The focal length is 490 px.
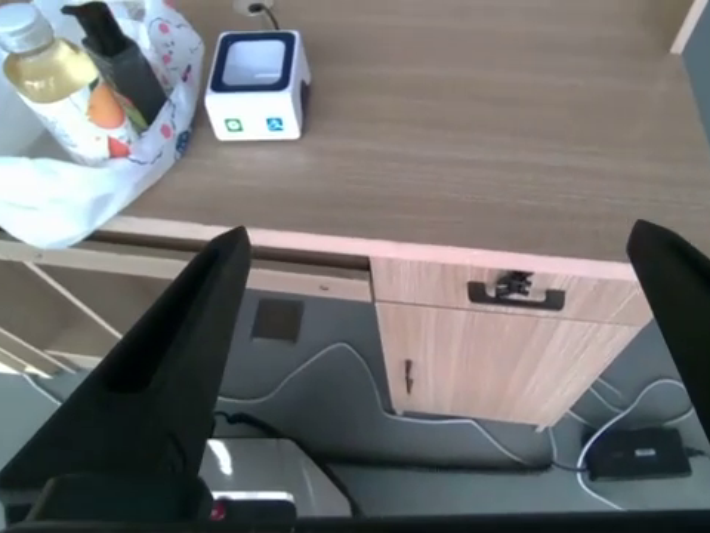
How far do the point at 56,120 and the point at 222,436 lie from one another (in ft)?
2.393

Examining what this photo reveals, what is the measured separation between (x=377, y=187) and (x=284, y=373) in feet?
2.248

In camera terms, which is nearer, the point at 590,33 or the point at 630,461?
the point at 590,33

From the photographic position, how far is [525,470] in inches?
36.76

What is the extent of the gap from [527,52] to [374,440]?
0.762 metres

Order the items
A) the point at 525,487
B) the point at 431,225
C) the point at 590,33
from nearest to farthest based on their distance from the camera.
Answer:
the point at 431,225 → the point at 590,33 → the point at 525,487

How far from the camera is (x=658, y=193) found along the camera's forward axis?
0.461 meters

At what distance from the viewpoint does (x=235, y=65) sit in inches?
20.78

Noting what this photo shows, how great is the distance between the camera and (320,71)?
0.609 metres

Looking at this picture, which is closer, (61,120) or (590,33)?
(61,120)

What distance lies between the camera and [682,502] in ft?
3.001

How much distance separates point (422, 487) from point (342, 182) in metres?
0.690

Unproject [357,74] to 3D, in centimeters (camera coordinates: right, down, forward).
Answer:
(0.4, -24.1, 60.0)

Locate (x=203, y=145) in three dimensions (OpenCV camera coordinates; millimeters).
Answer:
(-167, -135, 548)

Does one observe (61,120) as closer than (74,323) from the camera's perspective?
Yes

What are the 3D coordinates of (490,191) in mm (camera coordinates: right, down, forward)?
(138, -77, 477)

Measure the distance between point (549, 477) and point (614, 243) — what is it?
0.669 meters

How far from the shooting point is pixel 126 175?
0.500m

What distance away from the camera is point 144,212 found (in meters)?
0.497

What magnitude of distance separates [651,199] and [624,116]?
0.130 meters

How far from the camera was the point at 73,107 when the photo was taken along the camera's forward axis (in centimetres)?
46.5

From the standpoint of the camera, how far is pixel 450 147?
519 millimetres

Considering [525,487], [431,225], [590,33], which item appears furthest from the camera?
[525,487]
